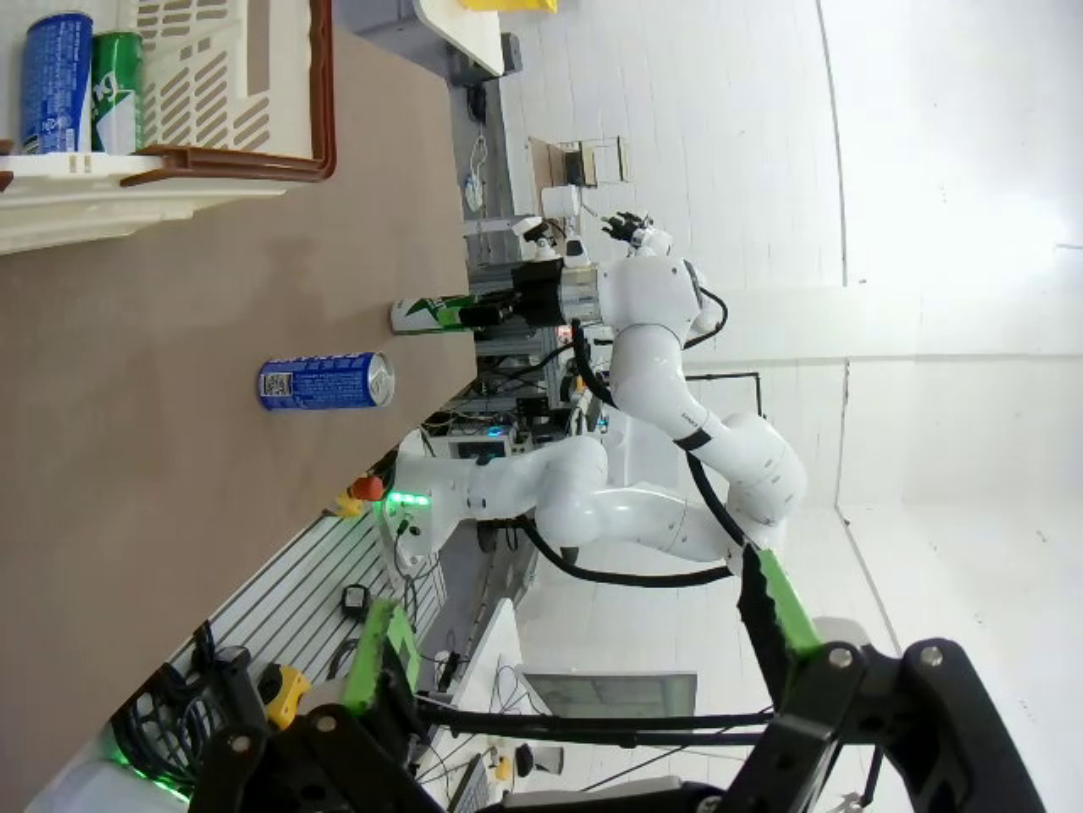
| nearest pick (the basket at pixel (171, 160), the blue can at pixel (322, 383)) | The basket |
